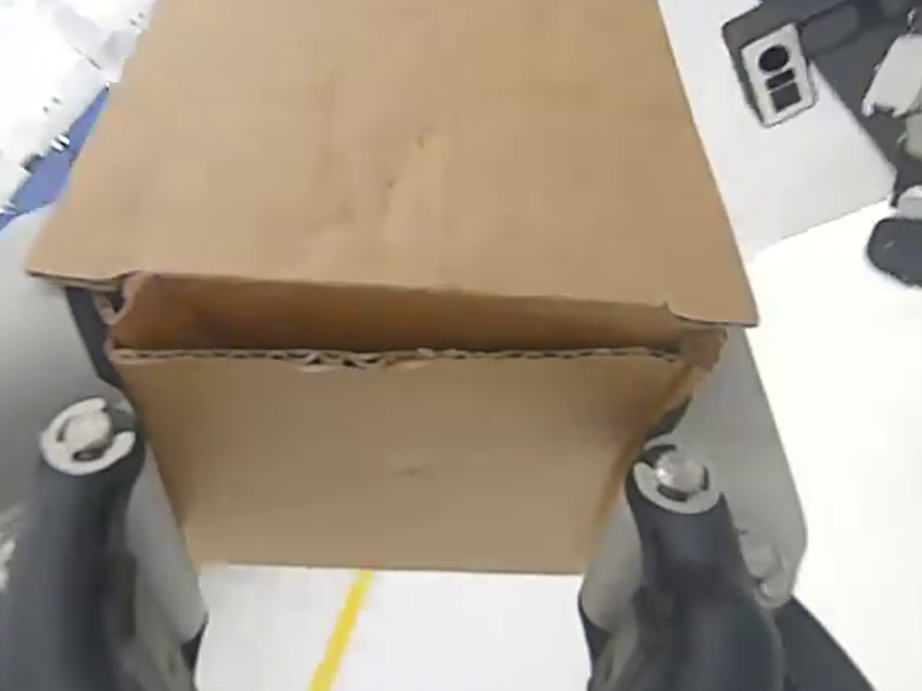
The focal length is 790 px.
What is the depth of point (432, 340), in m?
0.095
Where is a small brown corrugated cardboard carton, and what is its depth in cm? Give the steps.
Position in the image: (401, 233)
Endpoints: (37, 242), (743, 270)
Span in the image = sqrt((743 - 37)^2 + (270 - 242)^2) = 707 px
True span ≈ 8.4 cm
Depth = focal length * true span / span in the image = 790 * 8.4 / 707 = 9.4 cm
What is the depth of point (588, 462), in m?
0.110
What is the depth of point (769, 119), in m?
0.467
